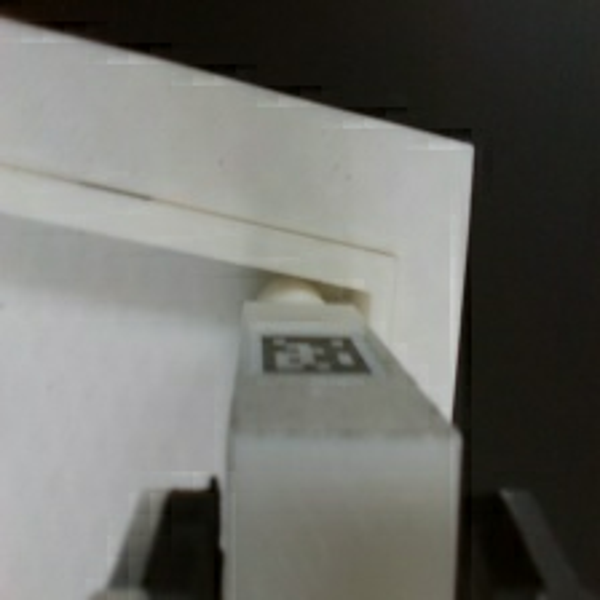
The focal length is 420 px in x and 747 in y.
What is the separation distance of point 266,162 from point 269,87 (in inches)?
1.25

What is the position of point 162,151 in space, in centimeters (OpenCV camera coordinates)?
(-3.7, -2.1, 11.0)

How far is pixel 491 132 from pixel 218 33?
95 mm

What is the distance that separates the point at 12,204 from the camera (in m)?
0.11

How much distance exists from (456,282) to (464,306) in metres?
0.03

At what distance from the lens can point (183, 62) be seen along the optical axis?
0.444 feet

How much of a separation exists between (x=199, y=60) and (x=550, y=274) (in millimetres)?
130

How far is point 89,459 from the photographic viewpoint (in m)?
0.14

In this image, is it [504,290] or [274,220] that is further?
[504,290]

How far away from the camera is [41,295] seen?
0.13 metres

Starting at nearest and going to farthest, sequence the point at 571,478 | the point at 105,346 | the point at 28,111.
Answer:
the point at 28,111, the point at 105,346, the point at 571,478

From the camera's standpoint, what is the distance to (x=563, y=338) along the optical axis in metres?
0.16

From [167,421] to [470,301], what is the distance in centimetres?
10.8

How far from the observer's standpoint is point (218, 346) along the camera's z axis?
0.466 ft

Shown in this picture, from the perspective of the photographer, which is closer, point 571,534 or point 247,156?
point 247,156

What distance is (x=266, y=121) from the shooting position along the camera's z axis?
112 millimetres

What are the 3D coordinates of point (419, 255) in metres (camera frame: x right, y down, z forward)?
(0.032, -0.006, 0.120)

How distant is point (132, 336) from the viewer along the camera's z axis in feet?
0.45

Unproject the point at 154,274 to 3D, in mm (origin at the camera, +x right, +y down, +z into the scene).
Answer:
(-49, -4, 138)

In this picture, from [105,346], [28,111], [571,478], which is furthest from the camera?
[571,478]

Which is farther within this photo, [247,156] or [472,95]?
[472,95]

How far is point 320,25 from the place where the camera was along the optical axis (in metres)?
0.14

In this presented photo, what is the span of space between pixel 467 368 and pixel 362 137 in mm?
69
